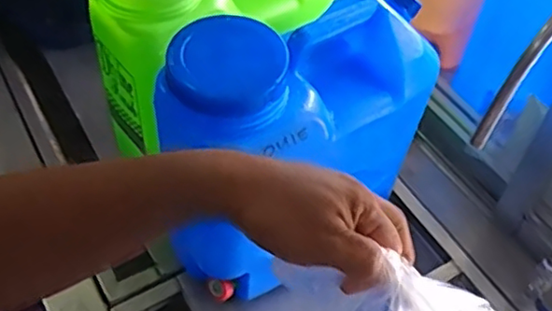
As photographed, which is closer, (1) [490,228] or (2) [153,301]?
(2) [153,301]

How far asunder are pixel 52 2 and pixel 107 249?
1.092 m

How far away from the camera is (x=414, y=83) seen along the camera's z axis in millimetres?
732

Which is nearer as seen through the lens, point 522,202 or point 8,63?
point 522,202

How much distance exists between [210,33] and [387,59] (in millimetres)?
216

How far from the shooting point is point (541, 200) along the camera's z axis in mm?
972

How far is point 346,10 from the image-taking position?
687 millimetres

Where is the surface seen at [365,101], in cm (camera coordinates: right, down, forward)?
(10.6, -6.4, 72.7)

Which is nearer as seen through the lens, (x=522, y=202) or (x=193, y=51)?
(x=193, y=51)

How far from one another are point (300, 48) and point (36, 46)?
92.6cm

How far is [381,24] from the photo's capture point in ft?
2.314

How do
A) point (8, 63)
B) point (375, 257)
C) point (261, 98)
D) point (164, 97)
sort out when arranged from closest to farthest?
point (375, 257) < point (261, 98) < point (164, 97) < point (8, 63)

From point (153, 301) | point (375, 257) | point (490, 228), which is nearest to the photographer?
point (375, 257)

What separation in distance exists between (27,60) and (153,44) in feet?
2.527

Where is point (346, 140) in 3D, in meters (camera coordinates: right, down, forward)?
(0.080, -0.017, 0.704)

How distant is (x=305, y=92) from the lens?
2.201 feet

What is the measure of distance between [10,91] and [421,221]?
0.872 metres

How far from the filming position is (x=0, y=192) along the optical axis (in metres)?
0.359

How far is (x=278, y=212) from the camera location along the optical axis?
1.162 feet

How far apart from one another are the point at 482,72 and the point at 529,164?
9.23 inches

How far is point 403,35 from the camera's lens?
0.702 m

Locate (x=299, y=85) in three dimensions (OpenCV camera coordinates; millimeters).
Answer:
(26, -77, 670)

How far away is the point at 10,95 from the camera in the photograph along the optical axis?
50.56 inches
